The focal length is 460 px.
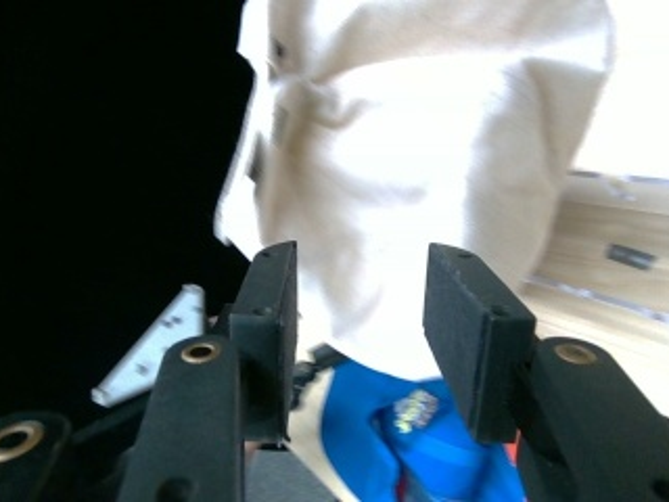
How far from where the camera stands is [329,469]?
43.6cm

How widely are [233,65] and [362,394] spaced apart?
1.13 m

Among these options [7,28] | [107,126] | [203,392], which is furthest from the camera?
[107,126]

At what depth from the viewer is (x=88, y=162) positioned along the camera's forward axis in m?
1.09

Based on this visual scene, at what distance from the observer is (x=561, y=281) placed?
315 millimetres

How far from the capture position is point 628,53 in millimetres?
309

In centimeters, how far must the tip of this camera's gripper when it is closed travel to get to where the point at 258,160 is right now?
5.5

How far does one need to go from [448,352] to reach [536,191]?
0.354 ft

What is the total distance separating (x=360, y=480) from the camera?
0.37m

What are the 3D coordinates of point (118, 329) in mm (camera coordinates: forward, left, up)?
(1248, 603, -219)

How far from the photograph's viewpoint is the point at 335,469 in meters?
0.40

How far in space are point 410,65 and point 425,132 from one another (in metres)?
0.03

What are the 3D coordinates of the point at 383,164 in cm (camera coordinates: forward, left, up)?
(17.0, -1.8, 3.2)

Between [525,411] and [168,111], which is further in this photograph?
[168,111]

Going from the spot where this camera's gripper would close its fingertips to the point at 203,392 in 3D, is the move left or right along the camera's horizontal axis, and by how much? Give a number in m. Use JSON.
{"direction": "left", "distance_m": 0.023}

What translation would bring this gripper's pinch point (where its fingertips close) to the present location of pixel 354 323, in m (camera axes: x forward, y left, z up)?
(0.089, -0.003, -0.025)

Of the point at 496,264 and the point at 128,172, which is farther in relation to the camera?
the point at 128,172

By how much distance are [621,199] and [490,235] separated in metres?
0.18

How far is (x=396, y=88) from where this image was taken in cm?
16.7

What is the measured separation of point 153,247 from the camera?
1251mm

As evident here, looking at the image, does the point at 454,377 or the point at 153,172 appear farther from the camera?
the point at 153,172

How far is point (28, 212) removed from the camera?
103.2 centimetres

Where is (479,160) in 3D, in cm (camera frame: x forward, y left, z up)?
(15.8, -5.0, 3.1)

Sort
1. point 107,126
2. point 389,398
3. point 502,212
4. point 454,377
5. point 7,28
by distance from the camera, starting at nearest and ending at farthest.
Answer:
point 454,377 < point 502,212 < point 389,398 < point 7,28 < point 107,126

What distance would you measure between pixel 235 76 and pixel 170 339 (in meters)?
1.13

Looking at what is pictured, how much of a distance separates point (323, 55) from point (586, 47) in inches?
4.16

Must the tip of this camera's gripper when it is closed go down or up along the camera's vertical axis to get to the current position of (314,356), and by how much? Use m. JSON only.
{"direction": "down", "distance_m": 0.068}
